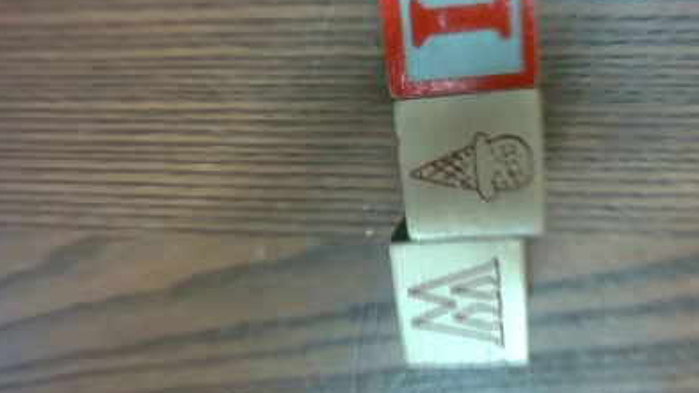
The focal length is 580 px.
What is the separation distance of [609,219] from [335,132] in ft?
0.243

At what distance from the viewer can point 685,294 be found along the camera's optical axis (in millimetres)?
140

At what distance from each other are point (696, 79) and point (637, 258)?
0.046 metres

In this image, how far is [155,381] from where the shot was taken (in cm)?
18.9

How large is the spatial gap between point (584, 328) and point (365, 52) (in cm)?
9.3

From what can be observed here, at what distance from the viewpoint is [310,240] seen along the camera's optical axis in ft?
0.535

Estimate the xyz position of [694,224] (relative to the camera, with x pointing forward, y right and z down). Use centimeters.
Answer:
(13.5, 8.7, 0.7)

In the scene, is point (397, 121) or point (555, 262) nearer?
point (397, 121)

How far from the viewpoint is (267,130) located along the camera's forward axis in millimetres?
158

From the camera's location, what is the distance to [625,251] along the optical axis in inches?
5.58

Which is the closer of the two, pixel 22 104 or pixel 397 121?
pixel 397 121

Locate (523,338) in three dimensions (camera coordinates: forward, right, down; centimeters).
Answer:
(12.3, 3.9, 3.1)

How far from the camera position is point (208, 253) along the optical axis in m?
0.172

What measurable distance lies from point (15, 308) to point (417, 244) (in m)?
0.143

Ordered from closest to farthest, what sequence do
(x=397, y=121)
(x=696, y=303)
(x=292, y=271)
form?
(x=397, y=121) → (x=696, y=303) → (x=292, y=271)

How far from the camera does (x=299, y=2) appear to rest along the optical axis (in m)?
0.147

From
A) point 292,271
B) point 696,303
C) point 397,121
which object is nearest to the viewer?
point 397,121

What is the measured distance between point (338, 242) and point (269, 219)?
0.068 ft

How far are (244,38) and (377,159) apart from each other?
46 millimetres

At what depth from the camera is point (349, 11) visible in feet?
0.475

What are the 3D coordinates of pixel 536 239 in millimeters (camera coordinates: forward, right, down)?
(147, 49, 11)

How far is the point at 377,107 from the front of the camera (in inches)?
5.85

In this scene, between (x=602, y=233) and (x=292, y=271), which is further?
(x=292, y=271)
